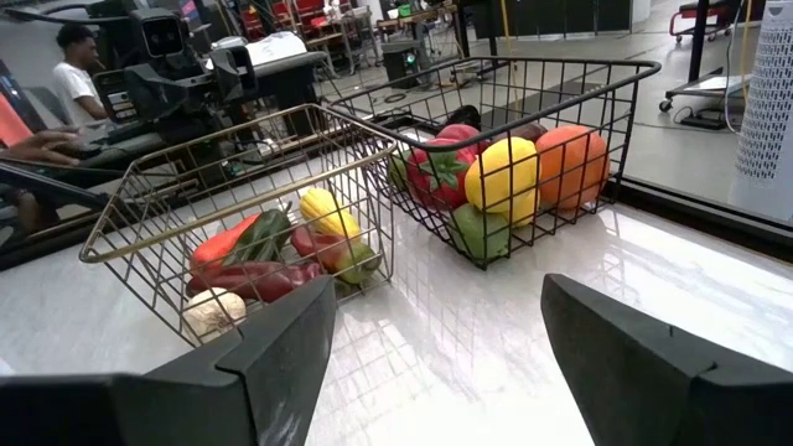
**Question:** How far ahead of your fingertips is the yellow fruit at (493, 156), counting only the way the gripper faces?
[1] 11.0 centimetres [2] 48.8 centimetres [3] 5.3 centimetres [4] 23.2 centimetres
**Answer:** [4] 23.2 centimetres

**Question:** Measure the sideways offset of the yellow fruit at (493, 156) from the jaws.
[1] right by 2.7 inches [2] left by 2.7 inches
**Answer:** [1] right by 2.7 inches

